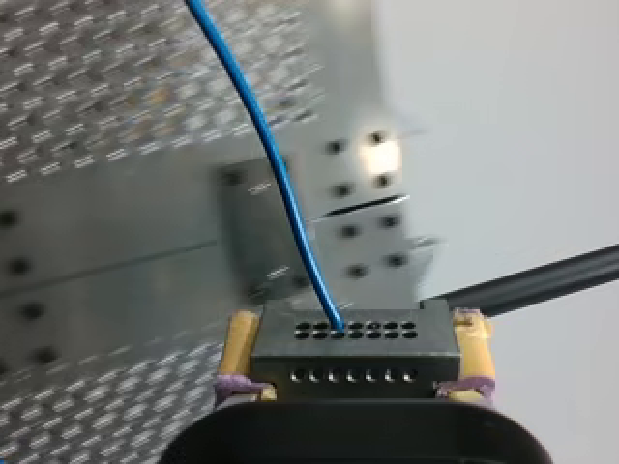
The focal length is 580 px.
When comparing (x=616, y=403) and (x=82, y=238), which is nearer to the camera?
(x=82, y=238)

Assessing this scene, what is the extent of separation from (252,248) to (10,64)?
18.1 cm

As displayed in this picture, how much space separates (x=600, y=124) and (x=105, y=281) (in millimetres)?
385

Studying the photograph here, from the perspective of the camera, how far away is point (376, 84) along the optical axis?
0.405 meters

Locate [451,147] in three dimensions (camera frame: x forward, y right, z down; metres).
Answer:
(0.432, 0.106, -0.063)

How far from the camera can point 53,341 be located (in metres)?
0.384

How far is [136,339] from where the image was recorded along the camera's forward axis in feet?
1.289

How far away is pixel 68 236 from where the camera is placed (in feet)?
1.246

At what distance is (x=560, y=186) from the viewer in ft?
1.479

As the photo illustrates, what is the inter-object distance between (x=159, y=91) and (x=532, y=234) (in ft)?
0.971

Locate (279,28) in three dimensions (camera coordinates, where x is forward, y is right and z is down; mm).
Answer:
(390, -19, -134)

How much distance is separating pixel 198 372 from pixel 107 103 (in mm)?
185

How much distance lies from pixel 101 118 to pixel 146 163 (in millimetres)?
37

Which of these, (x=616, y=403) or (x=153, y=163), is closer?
(x=153, y=163)

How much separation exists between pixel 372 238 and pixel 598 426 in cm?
26.6

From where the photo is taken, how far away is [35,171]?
374 mm

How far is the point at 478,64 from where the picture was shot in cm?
42.7

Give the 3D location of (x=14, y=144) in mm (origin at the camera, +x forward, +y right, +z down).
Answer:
(370, -178, -53)

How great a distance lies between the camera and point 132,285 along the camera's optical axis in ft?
1.277

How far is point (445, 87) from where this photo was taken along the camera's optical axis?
1.394ft
